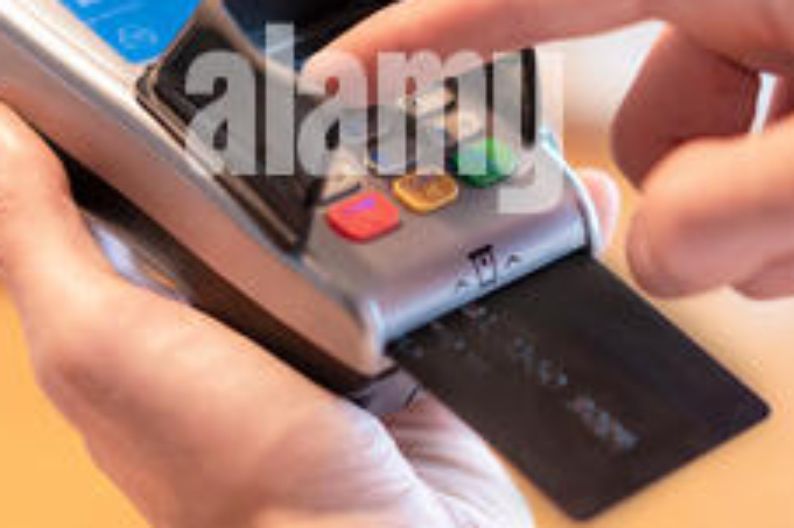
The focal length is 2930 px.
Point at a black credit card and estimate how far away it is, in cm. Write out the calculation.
Location: (578, 382)
Edges: (403, 337), (753, 424)
Size in pixels = sqrt((753 - 403)^2 + (424 - 337)^2) = 361 px
Real size: about 7.0 cm
Depth = focal length * real size / size in pixels = 2930 * 7.0 / 361 = 56.8 cm
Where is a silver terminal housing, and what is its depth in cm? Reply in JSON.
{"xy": [103, 120], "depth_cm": 61.0}
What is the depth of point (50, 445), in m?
0.684
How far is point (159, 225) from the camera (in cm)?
60.5
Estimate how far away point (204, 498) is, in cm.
58.7
